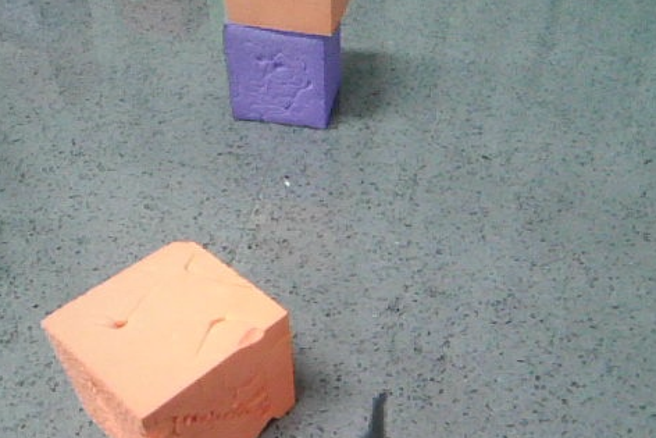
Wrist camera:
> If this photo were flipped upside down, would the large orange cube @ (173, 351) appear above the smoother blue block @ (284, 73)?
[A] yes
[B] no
A
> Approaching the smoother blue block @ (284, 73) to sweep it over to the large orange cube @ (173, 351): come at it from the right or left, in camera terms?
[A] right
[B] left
A
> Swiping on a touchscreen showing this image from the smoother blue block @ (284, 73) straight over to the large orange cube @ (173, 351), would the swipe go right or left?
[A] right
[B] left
B
